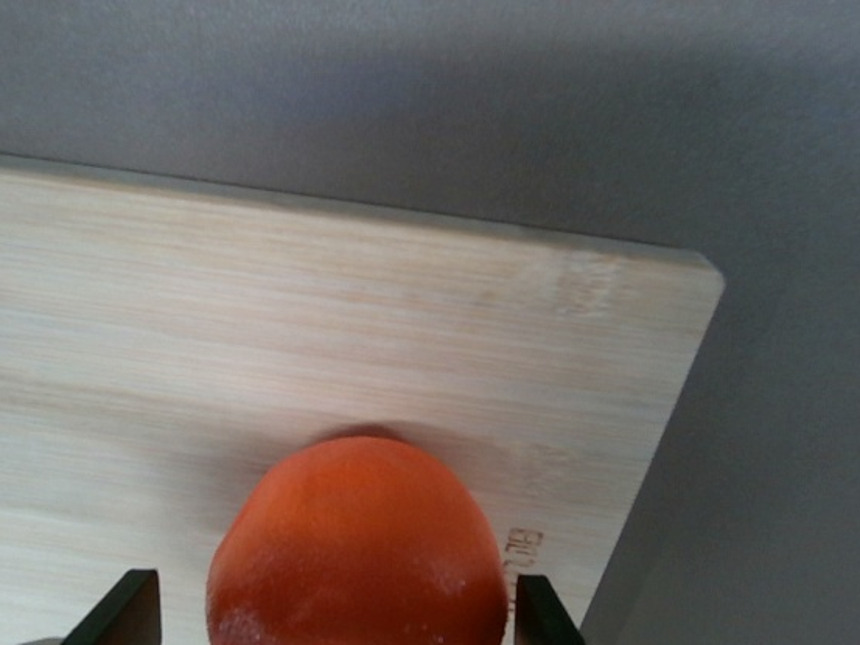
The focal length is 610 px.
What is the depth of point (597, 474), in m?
0.167
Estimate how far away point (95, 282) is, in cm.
15.0
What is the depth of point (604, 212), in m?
0.145
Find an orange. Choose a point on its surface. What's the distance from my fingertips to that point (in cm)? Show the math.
Where the fingertips would meet: pixel (338, 607), depth: about 16.4 cm
Orange: pixel (356, 591), depth: about 12.4 cm
Ahead = object depth - fingertip depth = 12.4 - 16.4 = -4.0 cm
Right of the fingertips: about 0.6 cm
Down from the fingertips: about -1.8 cm
Total distance = sqrt(ahead^2 + right^2 + down^2) = sqrt((-4.0)^2 + 0.6^2 + (-1.8)^2) = 4.4 cm
